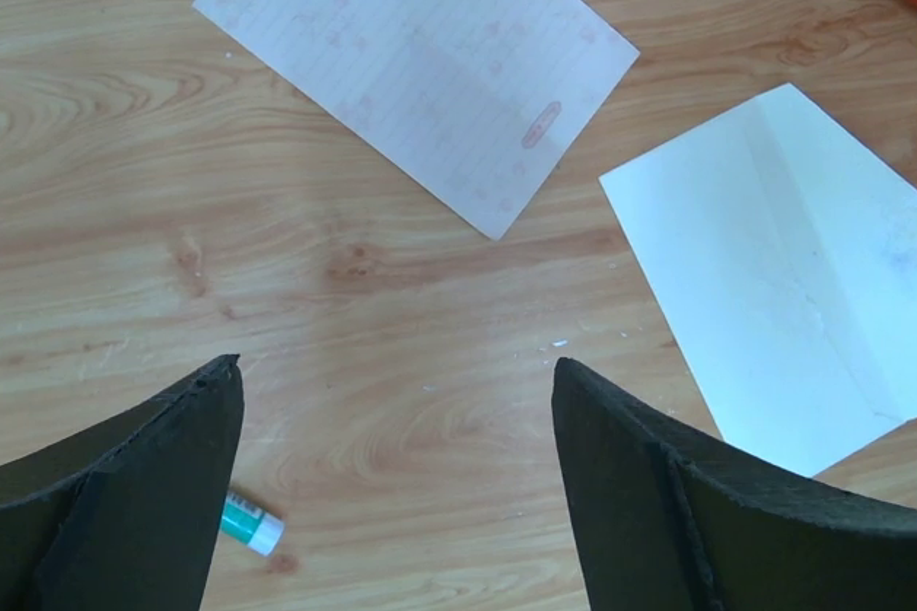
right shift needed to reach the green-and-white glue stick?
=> No
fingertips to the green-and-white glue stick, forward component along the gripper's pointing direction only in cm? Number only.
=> 3.2
